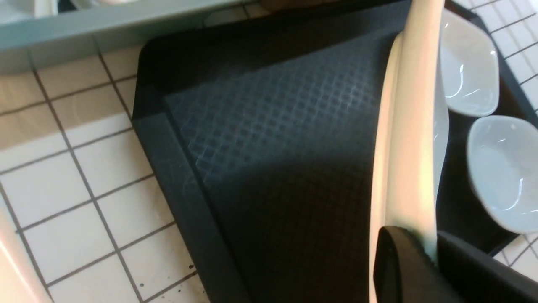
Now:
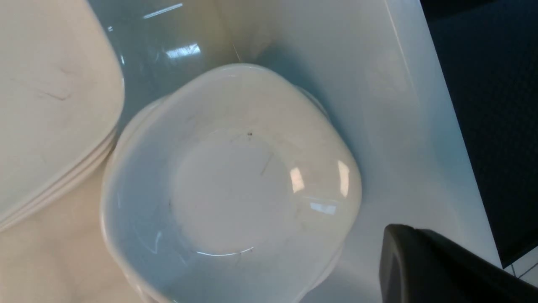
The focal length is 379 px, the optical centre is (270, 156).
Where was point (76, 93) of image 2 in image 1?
out of view
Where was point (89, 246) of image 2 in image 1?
out of view
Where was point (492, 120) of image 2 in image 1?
[308, 179]
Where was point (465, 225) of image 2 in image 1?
out of view
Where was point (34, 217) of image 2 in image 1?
out of view
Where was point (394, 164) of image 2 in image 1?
out of view
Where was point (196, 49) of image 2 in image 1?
out of view
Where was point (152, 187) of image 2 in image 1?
out of view
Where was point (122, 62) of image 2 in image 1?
out of view
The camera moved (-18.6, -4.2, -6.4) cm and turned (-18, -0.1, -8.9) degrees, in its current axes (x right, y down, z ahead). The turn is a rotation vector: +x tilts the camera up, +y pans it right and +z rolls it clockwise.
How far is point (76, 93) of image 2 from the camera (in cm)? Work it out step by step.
In image 1: out of view, so can't triangulate
Depth by eye ~ 18.3 cm
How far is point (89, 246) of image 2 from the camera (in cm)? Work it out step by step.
In image 1: out of view, so can't triangulate
Depth by eye ~ 24.4 cm
